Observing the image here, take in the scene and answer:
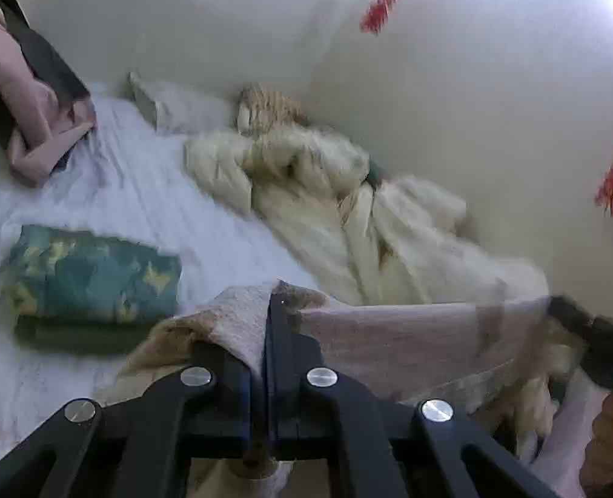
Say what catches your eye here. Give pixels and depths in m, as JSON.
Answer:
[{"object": "cream duvet", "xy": [344, 196], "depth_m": 1.248}]

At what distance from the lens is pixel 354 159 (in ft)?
4.086

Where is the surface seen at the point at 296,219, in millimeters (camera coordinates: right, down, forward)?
(-30, -92, 1150)

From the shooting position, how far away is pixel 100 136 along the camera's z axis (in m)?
1.024

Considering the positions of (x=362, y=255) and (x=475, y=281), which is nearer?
(x=475, y=281)

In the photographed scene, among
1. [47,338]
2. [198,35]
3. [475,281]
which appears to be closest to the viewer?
[47,338]

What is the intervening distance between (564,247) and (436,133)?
2.220ft

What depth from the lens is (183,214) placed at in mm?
943

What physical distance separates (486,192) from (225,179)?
92.0 centimetres

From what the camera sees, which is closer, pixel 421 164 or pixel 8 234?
pixel 8 234

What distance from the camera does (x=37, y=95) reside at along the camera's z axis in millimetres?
668

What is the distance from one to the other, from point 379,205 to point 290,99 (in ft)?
3.028

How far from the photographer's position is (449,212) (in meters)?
1.162

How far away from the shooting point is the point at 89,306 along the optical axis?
471 mm

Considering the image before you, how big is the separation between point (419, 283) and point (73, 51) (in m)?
1.514

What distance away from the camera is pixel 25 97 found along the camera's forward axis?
634mm

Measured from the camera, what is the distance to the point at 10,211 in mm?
568

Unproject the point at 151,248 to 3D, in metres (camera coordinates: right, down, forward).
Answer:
(-0.264, 0.003, 0.605)
